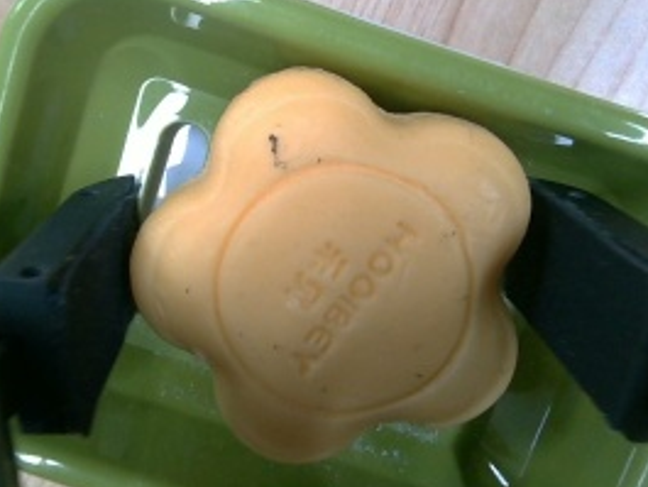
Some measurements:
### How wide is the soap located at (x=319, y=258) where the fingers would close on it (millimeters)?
56 millimeters

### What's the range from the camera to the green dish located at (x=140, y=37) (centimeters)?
10.3 centimeters

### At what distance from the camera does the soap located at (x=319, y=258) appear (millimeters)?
67 millimeters

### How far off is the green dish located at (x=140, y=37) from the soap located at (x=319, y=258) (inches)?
2.4 inches

